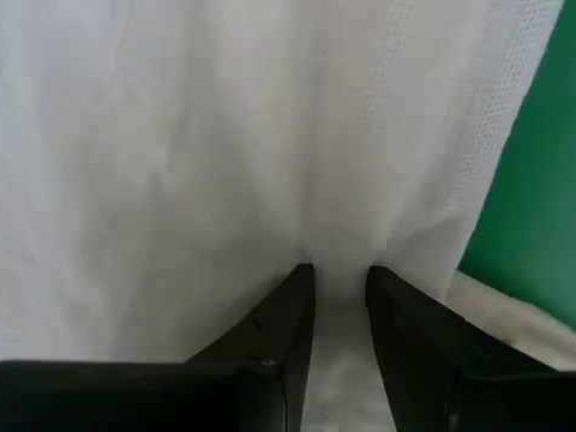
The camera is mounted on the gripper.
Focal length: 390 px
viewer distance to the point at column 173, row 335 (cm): 11.8
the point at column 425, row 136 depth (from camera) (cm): 9.8
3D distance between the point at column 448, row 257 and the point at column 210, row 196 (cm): 6.7
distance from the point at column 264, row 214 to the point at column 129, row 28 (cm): 5.7
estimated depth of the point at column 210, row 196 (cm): 10.8
